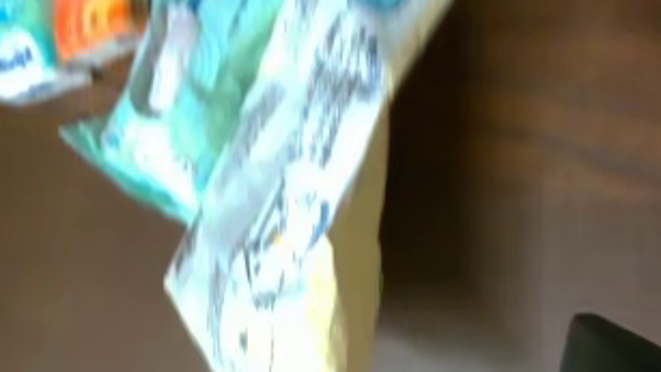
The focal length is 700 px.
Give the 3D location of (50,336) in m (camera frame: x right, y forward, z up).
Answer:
(-0.140, 0.336, -0.076)

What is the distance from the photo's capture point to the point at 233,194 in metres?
0.21

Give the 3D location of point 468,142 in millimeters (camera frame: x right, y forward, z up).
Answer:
(46, 252, 15)

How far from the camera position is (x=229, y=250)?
0.627ft

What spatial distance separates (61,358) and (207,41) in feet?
0.59

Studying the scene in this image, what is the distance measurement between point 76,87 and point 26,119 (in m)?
0.04

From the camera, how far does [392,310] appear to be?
10.31 inches

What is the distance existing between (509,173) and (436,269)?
0.137 ft

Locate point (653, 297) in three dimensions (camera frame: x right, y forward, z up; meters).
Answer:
(0.094, 0.228, -0.033)

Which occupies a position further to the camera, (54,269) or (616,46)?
(54,269)

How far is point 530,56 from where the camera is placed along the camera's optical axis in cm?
24.4

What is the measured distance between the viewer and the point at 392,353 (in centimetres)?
26.2

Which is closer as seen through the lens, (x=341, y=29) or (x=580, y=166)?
(x=341, y=29)

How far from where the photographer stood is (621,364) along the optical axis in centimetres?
9.1

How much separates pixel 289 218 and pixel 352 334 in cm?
3.4

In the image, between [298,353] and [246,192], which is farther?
[246,192]

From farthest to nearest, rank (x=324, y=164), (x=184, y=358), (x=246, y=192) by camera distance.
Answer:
(x=184, y=358) > (x=246, y=192) > (x=324, y=164)

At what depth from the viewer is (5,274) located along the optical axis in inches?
13.86

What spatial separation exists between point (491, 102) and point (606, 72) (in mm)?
35

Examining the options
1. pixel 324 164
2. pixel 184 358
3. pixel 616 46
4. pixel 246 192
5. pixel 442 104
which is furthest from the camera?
pixel 184 358

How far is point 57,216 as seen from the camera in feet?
1.10

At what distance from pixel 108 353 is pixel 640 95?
0.790 ft

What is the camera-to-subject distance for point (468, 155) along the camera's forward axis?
0.25 metres
